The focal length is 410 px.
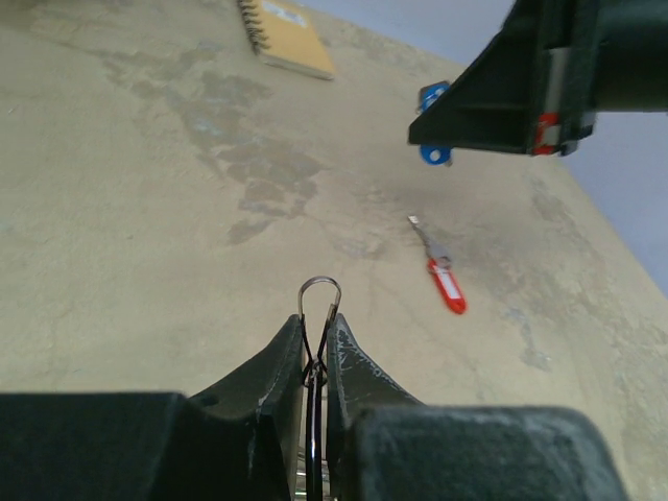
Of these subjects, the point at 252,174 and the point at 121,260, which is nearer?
the point at 121,260

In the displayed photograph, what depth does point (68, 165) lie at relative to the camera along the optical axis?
0.703 ft

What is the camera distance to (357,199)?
0.322 m

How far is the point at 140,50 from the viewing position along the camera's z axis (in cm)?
29.3

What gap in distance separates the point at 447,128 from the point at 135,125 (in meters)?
0.194

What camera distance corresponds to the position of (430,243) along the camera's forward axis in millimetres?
335

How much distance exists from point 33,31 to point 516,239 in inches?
16.83

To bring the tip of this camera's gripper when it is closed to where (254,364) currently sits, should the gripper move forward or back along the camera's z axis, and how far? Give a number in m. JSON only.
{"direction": "back", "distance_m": 0.054}

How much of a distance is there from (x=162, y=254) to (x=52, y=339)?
6.4 cm

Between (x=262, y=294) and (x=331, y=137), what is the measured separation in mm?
179

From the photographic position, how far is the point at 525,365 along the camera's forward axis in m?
0.310

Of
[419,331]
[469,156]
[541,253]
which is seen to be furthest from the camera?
[469,156]

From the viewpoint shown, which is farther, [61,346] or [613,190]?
[613,190]

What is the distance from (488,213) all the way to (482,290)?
0.114 metres

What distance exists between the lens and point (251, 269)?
9.26 inches

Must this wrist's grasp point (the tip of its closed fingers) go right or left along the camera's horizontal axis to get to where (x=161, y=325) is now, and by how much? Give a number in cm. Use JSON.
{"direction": "left", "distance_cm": 7.7}

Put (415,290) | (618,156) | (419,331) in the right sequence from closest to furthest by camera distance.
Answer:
(419,331) → (415,290) → (618,156)

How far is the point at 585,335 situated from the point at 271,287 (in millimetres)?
311

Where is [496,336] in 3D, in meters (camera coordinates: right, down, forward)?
(0.121, 0.064, 0.313)

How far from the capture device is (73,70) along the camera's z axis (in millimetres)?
252

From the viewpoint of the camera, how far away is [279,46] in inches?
14.81

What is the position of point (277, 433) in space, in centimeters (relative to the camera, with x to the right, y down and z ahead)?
(-0.9, 2.7, 6.1)

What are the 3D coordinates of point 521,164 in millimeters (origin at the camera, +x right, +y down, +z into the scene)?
(244, -121, 542)

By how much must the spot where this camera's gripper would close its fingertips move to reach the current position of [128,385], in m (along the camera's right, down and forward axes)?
(-0.082, 0.031, 0.023)

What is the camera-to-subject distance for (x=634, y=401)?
0.358 meters

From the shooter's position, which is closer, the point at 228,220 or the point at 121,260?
the point at 121,260

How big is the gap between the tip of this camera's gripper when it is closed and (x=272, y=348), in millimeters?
42
